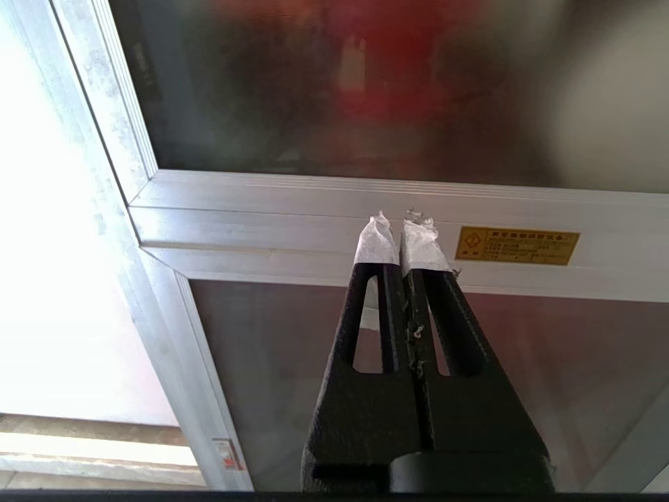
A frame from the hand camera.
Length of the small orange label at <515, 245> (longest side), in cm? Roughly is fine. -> Approx. 9 centimetres
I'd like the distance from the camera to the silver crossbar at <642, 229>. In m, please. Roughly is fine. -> Approx. 0.34 metres
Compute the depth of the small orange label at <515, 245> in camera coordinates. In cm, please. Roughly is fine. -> Approx. 35 centimetres
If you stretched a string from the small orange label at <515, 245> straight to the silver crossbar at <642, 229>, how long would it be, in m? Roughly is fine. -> Approx. 0.09 metres
